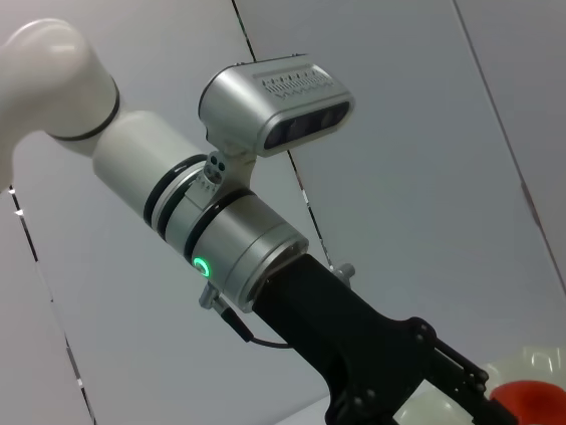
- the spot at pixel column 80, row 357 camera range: 81 cm
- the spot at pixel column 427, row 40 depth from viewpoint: 67 cm
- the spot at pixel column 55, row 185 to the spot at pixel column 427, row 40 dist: 52 cm
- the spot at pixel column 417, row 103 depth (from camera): 71 cm
